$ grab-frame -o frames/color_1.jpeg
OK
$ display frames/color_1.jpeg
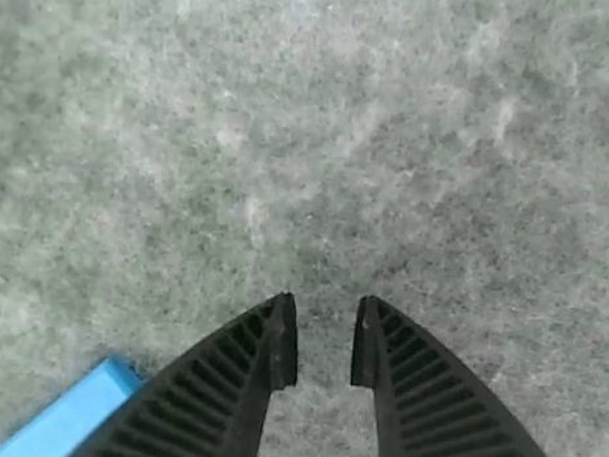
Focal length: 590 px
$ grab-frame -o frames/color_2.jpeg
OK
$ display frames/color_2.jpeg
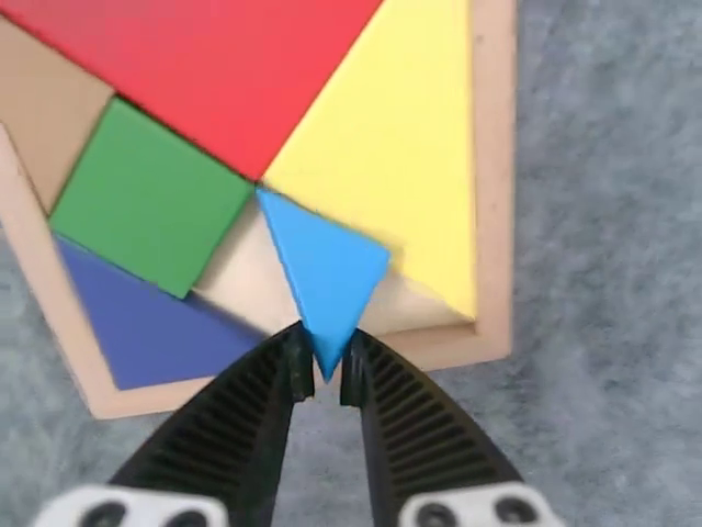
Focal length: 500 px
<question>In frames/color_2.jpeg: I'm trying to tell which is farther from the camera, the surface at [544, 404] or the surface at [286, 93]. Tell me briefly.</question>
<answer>The surface at [544, 404] sits farther back.</answer>
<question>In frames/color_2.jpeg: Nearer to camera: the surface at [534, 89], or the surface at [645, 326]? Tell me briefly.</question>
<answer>I'd say the surface at [534, 89].</answer>
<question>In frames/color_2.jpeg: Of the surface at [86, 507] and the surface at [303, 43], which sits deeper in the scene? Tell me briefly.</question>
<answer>The surface at [303, 43] is further.</answer>
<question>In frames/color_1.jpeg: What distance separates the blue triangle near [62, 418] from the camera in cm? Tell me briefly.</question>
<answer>Estimated at 12.9cm.</answer>
